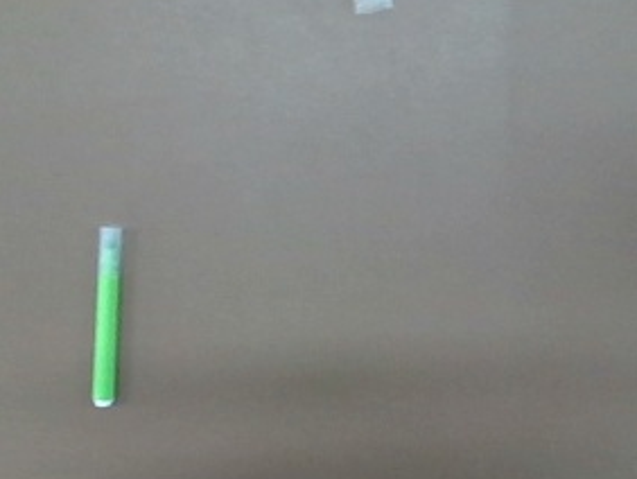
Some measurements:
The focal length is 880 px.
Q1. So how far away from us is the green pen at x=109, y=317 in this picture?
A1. Around 62.3cm.

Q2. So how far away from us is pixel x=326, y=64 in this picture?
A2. Around 60.4cm.

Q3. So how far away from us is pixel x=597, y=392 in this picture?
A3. Around 62.1cm.

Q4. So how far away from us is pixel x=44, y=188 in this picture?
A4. Around 62.0cm.

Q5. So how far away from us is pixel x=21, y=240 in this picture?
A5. Around 62.5cm.

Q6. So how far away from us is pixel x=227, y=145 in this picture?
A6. Around 61.3cm.

